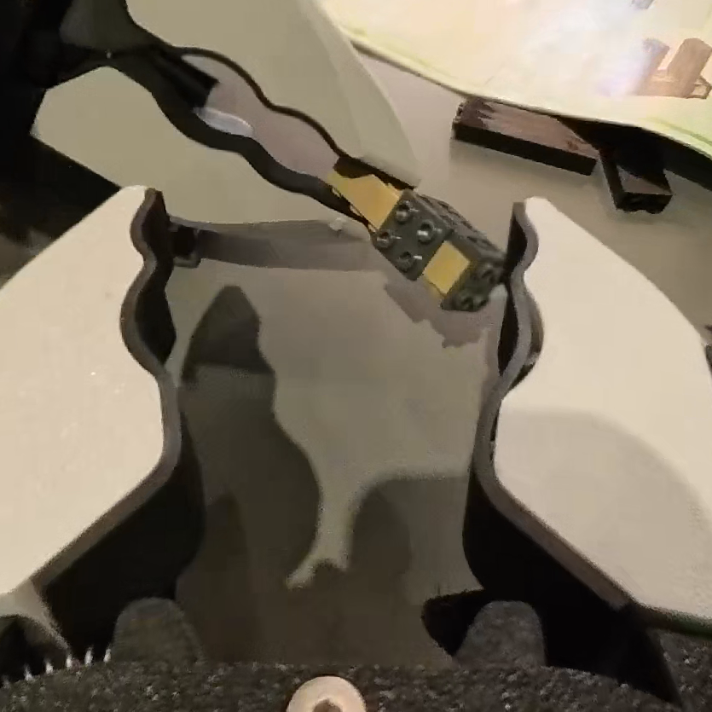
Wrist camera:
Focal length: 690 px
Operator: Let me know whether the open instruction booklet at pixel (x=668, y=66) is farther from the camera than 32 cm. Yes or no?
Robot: No
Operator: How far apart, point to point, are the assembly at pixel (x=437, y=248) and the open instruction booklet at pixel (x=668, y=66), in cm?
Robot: About 15.3 cm
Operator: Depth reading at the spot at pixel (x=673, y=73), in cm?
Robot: About 23.9 cm
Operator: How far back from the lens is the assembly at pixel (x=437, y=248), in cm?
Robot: About 15.5 cm
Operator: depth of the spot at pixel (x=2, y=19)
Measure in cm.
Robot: About 14.7 cm
